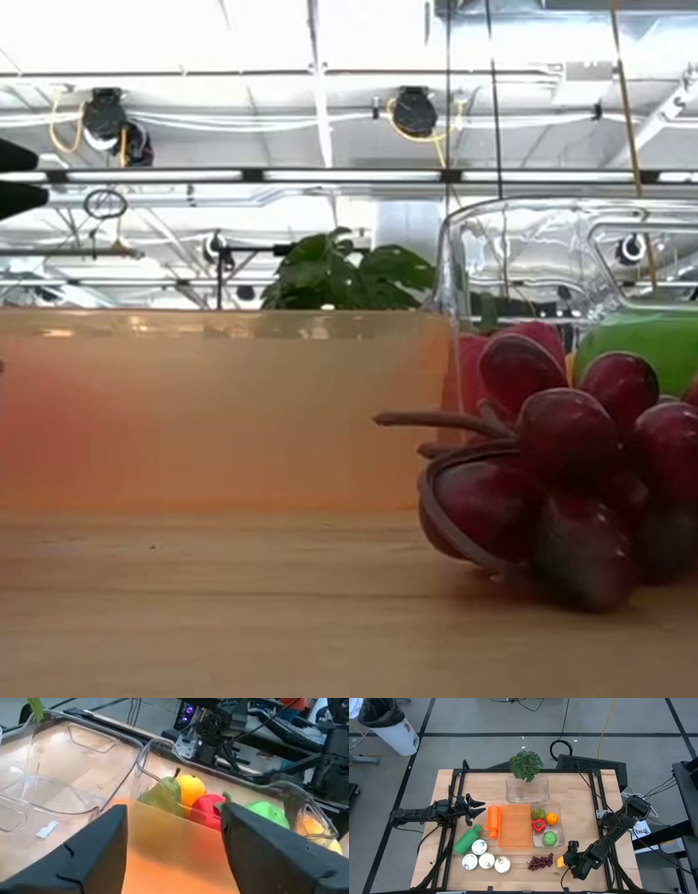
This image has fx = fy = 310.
Query: How far the fingers are from the red pepper at (213, 806) (millimeters)? Roughly is fine. Format: JSON
Result: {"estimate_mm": 299}
Query: How much should the claw move across and up or down to aim at the flat orange board at (177, 871) (millimeters)? Roughly is fine. Format: JSON Use signs: + is right and up.
Result: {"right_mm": 29, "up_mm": -201}
Query: What is the distance that the fingertips are from the green pear at (165, 791) (millimeters)? Roughly is fine. Format: JSON
Result: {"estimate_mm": 274}
Query: How far ahead of the fingertips is the flat orange board at (177, 871), measured along the gripper's pointing direction (millimeters)? Roughly is fine. Format: JSON
Result: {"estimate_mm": 212}
